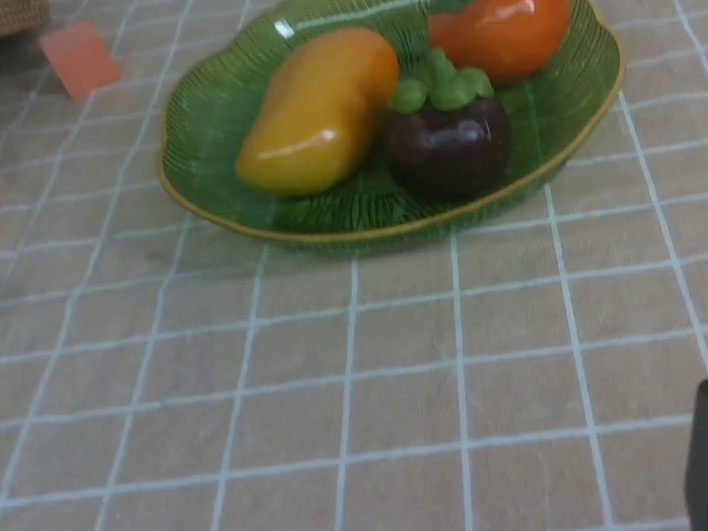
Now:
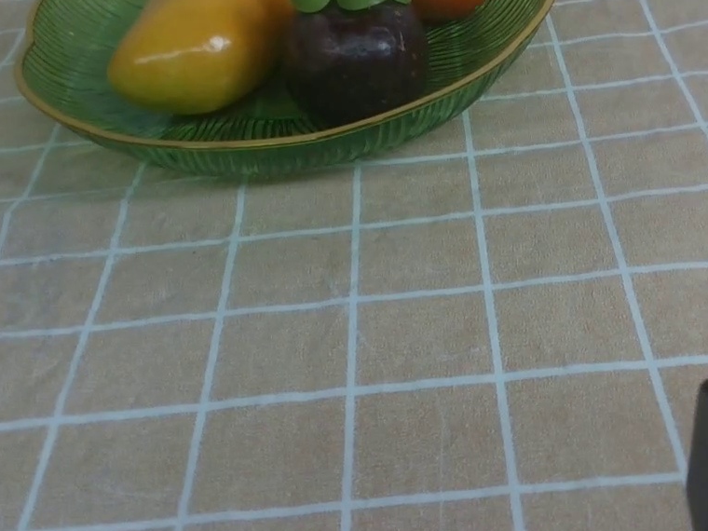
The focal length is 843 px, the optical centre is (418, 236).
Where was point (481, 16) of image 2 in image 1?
[552, 84]
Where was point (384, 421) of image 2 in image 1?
[495, 471]
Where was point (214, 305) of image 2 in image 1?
[342, 369]
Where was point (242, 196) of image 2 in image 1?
[356, 268]
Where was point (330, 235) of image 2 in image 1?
[434, 302]
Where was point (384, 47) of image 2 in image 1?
[473, 138]
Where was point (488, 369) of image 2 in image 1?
[581, 422]
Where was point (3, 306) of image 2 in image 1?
[166, 375]
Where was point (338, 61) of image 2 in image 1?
[434, 150]
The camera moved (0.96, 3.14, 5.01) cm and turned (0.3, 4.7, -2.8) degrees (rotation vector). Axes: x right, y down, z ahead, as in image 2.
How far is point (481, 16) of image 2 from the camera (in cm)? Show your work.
Match in image 1: (552, 84)
Lens distortion: small
Corrected for the turn = (552, 84) rotated by (-0.3, -4.7, 2.8) degrees = (489, 95)
Shift in y = 95 - 16 = 79 px
Pixels from centre = 95 - 236 = -141 px
Depth = (focal length * move down - pixels from centre * move ahead) / shift = (843 * 3.14 - (-141) * 5.01) / 79 = (2647.02 - (-706.41)) / 79 = 3353.43 / 79 = 42.4 cm
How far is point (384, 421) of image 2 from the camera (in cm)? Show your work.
Match in image 1: (495, 471)
Lens distortion: small
Corrected for the turn = (495, 471) rotated by (-0.3, -4.7, 2.8) degrees = (414, 477)
Shift in y = 477 - 421 = 56 px
Pixels from centre = 477 - 236 = 241 px
Depth = (focal length * move down - pixels from centre * move ahead) / shift = (843 * 3.14 - 241 * 5.01) / 56 = (2647.02 - 1207.41) / 56 = 1439.61 / 56 = 25.7 cm
